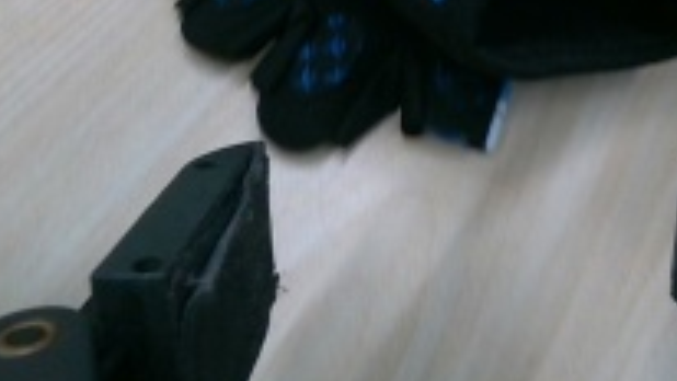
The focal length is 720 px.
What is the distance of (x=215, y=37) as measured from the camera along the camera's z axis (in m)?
0.152

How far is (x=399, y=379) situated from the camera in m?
0.126

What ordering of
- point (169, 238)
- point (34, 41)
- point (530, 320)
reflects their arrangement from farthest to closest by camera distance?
point (34, 41) → point (530, 320) → point (169, 238)

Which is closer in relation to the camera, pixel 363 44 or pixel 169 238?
pixel 169 238

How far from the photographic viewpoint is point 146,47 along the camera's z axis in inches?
6.13

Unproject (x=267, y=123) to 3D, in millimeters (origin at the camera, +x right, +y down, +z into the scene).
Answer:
(-14, -14, 146)

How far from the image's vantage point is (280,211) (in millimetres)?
140

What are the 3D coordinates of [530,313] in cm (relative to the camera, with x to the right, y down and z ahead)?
(3.6, 2.3, 13.1)

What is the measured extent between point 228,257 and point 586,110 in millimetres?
99

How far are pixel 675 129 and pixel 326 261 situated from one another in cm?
8.0

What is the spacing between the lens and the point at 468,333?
0.130 metres

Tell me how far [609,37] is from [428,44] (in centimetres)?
3.6

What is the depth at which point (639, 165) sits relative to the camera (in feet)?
0.471

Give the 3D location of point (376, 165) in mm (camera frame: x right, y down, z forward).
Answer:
(8, -5, 144)

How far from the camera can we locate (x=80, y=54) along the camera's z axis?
0.155m

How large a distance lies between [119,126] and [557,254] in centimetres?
9.0

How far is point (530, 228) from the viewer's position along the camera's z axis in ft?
0.453

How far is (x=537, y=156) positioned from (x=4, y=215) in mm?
103

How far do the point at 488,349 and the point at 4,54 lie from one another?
115 millimetres

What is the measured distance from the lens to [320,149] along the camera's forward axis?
0.476 feet

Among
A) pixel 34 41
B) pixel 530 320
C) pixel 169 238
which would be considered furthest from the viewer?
pixel 34 41

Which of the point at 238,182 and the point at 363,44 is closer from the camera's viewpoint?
the point at 238,182

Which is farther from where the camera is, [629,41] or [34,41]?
[34,41]
